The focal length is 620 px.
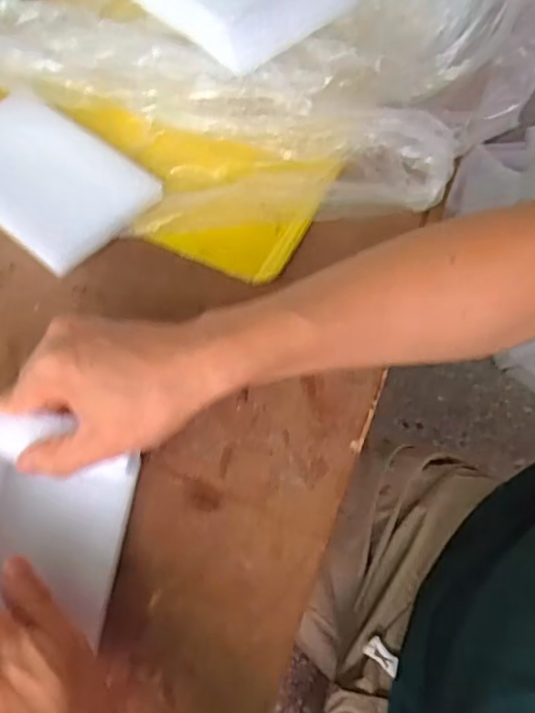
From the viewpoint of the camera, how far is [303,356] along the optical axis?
1.115ft

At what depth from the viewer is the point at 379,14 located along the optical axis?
1.724ft

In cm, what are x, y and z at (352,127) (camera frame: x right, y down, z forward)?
(6.3, -17.7, 49.3)

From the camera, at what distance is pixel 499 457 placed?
4.255 feet

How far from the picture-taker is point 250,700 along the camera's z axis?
0.341 metres

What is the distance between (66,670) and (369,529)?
33.5 cm

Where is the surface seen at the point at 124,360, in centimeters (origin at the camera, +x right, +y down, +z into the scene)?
(-7.5, 0.2, 31.3)

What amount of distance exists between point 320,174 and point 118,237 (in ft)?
0.539

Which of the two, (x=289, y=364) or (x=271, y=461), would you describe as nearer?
(x=289, y=364)

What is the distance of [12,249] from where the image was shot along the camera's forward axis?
18.20 inches

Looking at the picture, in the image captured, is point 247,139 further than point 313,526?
Yes

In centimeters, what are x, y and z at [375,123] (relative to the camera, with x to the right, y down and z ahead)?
(8.0, -17.7, 48.7)

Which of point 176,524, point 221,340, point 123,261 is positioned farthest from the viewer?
point 123,261

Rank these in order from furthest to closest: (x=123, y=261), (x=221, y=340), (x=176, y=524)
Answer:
(x=123, y=261)
(x=176, y=524)
(x=221, y=340)

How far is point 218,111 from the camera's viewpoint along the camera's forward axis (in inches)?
18.98

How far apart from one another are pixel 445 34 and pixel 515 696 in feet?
1.625

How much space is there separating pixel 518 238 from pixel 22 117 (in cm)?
37.5

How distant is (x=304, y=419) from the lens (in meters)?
0.419

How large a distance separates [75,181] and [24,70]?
0.087 meters

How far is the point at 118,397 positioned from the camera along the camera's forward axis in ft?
1.024

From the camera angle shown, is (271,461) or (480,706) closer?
(480,706)

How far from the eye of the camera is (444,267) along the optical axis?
34.9 centimetres

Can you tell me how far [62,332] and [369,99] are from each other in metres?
0.300
